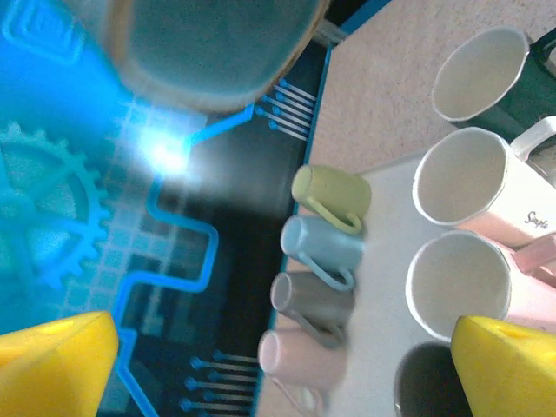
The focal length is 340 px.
(1) If this image were a map with north pointing up, which of the dark grey mug seen at (x=495, y=84) or the pale mug seen at (x=475, y=184) would lie further north?
Solution: The dark grey mug
(2) To start with the rightmost of the two items in the image, which should the arm pick up, the pale mug seen at (x=475, y=184) or the task mug seen at (x=336, y=195)?
Solution: The pale mug
(3) Suppose the picture is spun 180°: on which side of the task mug seen at (x=336, y=195) does the dark grey mug seen at (x=495, y=84) land, left or right?
Solution: Left
(4) If the robot's leftward approach in the camera view was meant to end in line with the dark grey mug seen at (x=495, y=84), which error did it make, overshot or stopped short?
Solution: Overshot
(5) Suppose the picture is drawn on a screen starting at its top row. Which shows up first, the pale mug seen at (x=475, y=184) or the dark grey mug seen at (x=495, y=84)?
Solution: The dark grey mug
(6) If someone behind the camera can't find the pale mug seen at (x=475, y=184), should I say check to the left or right of the blue mug seen at (x=309, y=239)?
Solution: Right
